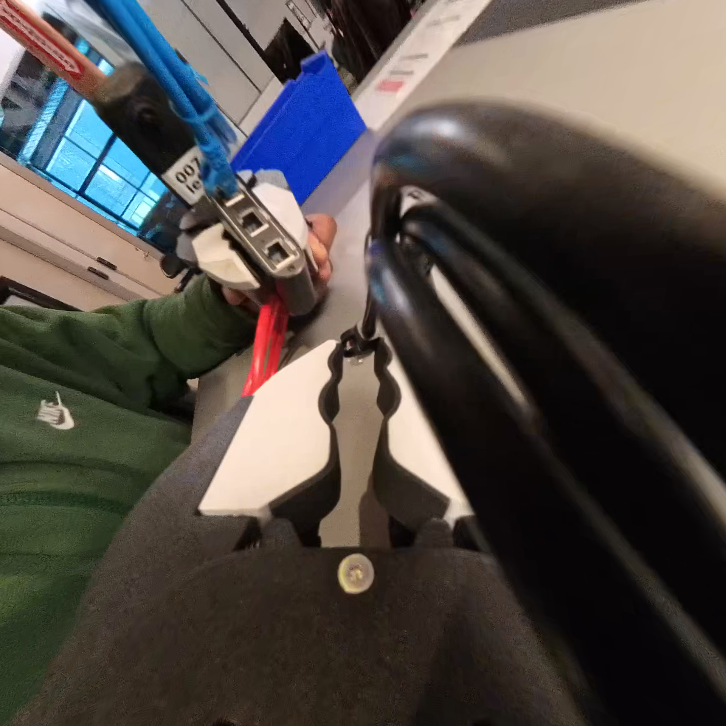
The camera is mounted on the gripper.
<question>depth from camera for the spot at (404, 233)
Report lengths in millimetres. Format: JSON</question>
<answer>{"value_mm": 69}</answer>
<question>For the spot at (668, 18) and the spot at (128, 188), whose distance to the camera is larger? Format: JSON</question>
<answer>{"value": "spot at (128, 188)"}</answer>
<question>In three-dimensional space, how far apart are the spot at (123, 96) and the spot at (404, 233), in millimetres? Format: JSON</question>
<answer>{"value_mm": 240}</answer>
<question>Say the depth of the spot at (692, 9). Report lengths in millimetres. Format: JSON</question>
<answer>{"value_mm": 181}</answer>
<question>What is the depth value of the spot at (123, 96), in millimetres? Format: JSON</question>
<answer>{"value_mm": 189}</answer>
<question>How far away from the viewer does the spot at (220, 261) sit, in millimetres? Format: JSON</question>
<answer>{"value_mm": 180}</answer>
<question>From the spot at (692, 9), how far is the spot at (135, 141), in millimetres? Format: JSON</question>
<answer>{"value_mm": 358}</answer>
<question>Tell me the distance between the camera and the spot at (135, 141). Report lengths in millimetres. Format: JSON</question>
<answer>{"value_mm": 208}</answer>
